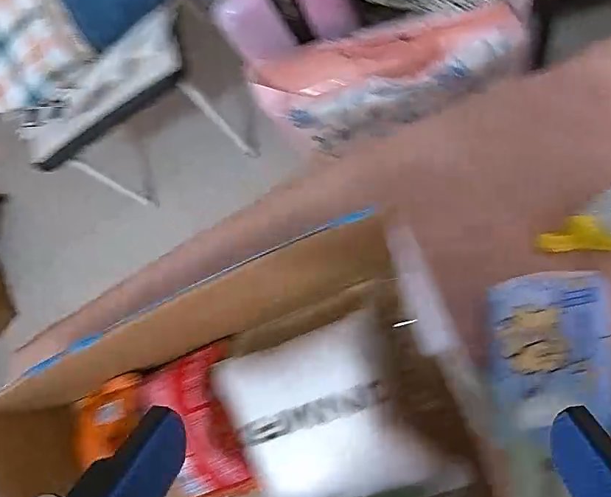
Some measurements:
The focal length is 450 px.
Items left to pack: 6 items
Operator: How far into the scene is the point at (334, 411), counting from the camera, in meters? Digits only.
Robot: 0.209
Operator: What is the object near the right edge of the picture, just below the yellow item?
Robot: A light blue pack with cartoon prints
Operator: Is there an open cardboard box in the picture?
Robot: Yes
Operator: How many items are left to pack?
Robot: 6 items
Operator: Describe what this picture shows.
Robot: A blurry view looks down at an open cardboard box holding orange, red and white packages on a brown surface, with a blue printed pack beside it and a pink plastic-wrapped pack nearby.
